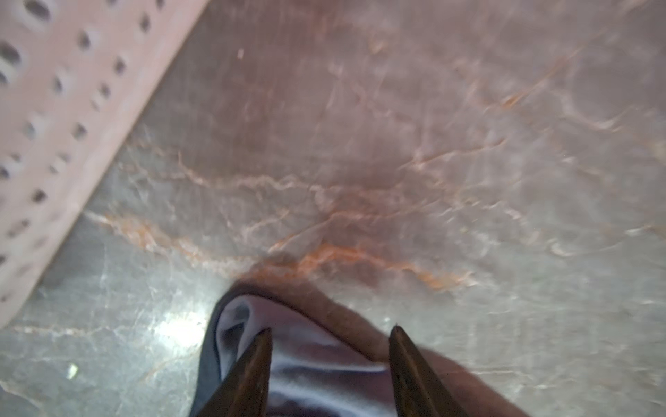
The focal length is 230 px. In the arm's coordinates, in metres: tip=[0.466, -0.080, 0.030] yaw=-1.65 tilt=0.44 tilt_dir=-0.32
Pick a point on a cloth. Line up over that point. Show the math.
Cloth: pixel (324, 379)
Where the gripper would land: (327, 317)
Offset right in the image ≈ -0.002 m
Offset up in the image ≈ -0.028 m
Image right, in the arm's axes = (cos(yaw), sin(yaw)) = (cos(-1.65), sin(-1.65)) = (-0.079, -0.997)
Image up, in the arm's axes = (-sin(yaw), cos(yaw)) = (0.997, -0.079)
Move = offset right × image right + offset up × image up = -0.002 × (-0.079, -0.997) + (-0.028) × (0.997, -0.079) = (-0.028, 0.004) m
Goal = tip + move = (0.466, -0.080) + (-0.028, 0.004) = (0.438, -0.076) m
Distance to move = √((-0.028)² + 0.004²) = 0.028 m
Already lined up (within 0.02 m)? 0.028 ≥ 0.02, so no
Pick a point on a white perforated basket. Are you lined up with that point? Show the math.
White perforated basket: pixel (86, 54)
Where the gripper would land: (327, 317)
Offset right in the image ≈ -0.094 m
Offset up in the image ≈ 0.106 m
Image right, in the arm's axes = (cos(yaw), sin(yaw)) = (cos(-1.65), sin(-1.65)) = (-0.079, -0.997)
Image up, in the arm's axes = (-sin(yaw), cos(yaw)) = (0.997, -0.079)
Move = offset right × image right + offset up × image up = -0.094 × (-0.079, -0.997) + 0.106 × (0.997, -0.079) = (0.113, 0.085) m
Goal = tip + move = (0.466, -0.080) + (0.113, 0.085) = (0.579, 0.005) m
Distance to move = √(0.113² + 0.085²) = 0.141 m
Lined up (within 0.02 m)? 0.141 ≥ 0.02, so no
